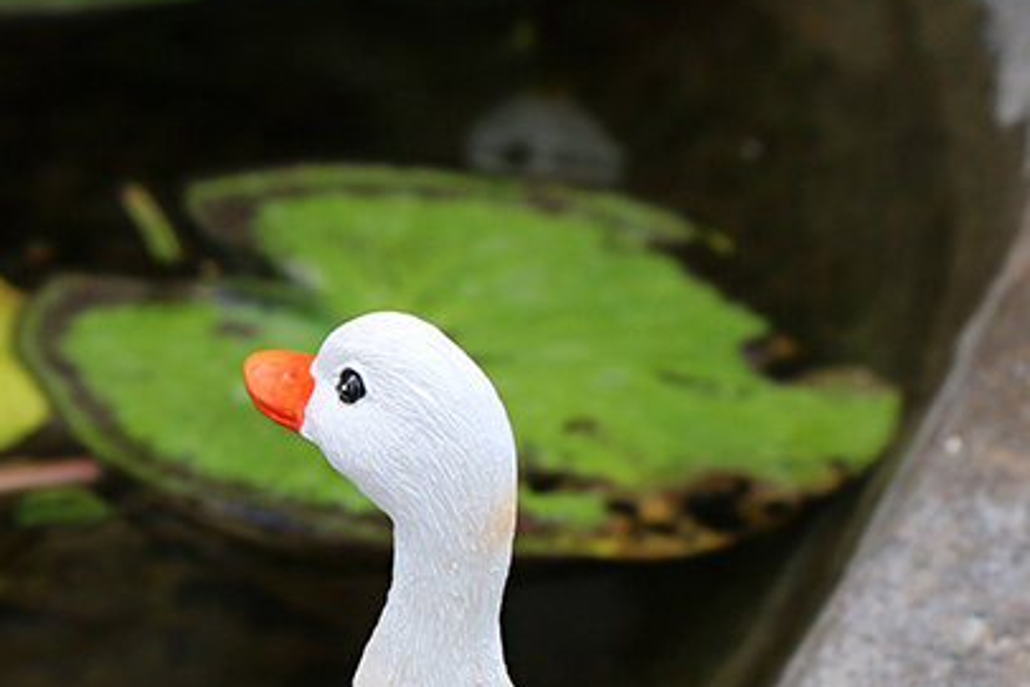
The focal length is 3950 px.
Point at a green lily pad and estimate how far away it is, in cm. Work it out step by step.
Location: (513, 302)
Endpoints: (34, 310), (894, 409)
Size in pixels = sqrt((894 - 34)**2 + (409 - 310)**2) = 866 px
Physical size ~ 15.1 cm
Depth = focal length * physical size / size in pixels = 3950 * 15.1 / 866 = 68.9 cm
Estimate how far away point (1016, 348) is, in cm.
62.7
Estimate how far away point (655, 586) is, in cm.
66.5
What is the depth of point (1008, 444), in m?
0.60
